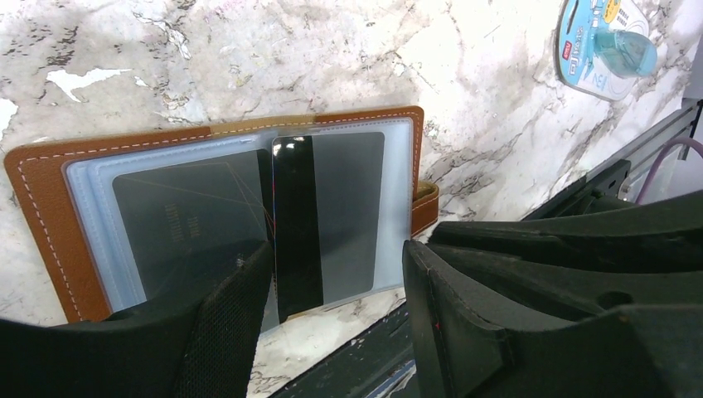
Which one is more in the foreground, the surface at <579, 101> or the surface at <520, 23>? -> The surface at <520, 23>
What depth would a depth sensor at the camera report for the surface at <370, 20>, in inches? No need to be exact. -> 6 in
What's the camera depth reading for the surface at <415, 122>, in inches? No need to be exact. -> 7 in
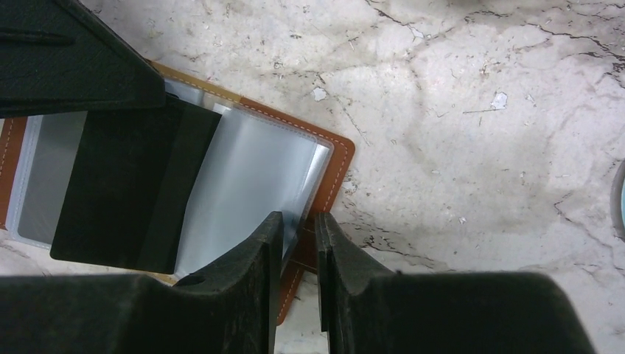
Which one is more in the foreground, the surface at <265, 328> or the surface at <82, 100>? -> The surface at <265, 328>
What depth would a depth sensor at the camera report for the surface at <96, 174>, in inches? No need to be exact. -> 5 in
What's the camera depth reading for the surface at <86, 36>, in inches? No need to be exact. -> 4 in
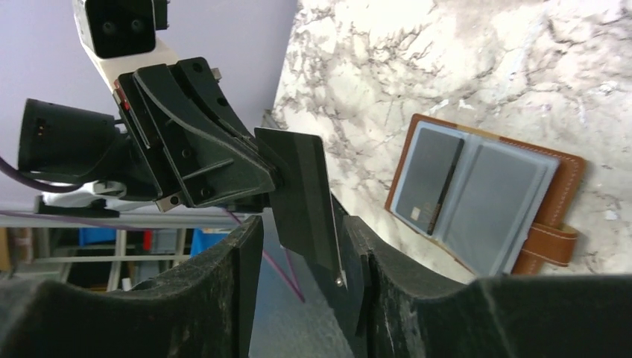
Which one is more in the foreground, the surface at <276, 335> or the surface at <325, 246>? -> The surface at <325, 246>
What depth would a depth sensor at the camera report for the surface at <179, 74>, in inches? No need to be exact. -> 9 in
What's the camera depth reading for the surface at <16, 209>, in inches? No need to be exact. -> 26 in
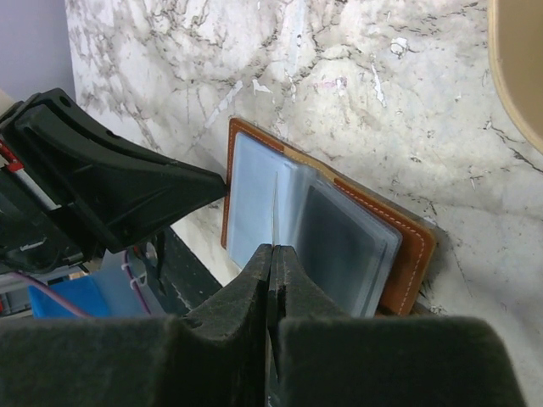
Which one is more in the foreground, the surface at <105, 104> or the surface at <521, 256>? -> The surface at <521, 256>
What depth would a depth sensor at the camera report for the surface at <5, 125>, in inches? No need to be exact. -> 8 in
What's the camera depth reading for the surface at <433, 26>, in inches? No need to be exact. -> 5 in
